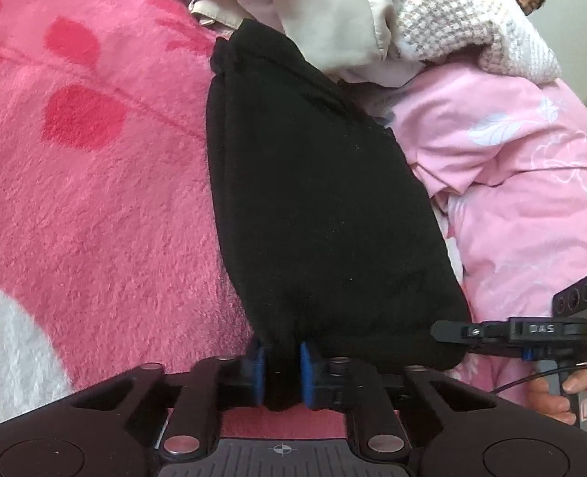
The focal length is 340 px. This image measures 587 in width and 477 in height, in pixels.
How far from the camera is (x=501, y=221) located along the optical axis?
385 millimetres

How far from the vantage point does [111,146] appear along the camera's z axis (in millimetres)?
147

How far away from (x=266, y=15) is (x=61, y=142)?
0.253m

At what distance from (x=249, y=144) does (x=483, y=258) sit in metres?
0.337

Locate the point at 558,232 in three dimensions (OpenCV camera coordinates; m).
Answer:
(0.319, -0.014, 0.324)

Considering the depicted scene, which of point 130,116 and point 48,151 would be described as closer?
point 48,151

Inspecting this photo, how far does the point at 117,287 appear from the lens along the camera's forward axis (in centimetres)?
12.2

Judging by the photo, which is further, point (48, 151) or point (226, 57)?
point (226, 57)

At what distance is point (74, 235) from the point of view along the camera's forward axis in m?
0.117

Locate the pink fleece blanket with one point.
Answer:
[52,181]

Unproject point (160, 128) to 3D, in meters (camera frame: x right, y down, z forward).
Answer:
(-0.073, -0.063, 0.175)

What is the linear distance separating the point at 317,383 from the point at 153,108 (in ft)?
0.557

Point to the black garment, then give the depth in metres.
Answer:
[319, 200], 0.207 metres

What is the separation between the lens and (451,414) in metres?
0.065

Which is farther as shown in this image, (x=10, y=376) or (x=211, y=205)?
(x=211, y=205)

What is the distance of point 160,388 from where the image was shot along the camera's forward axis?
0.081 metres

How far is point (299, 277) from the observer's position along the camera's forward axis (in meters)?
0.176

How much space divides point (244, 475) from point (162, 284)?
0.103 meters

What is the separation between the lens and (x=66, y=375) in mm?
92

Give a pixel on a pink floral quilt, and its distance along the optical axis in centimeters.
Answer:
[526,181], 36.0 centimeters
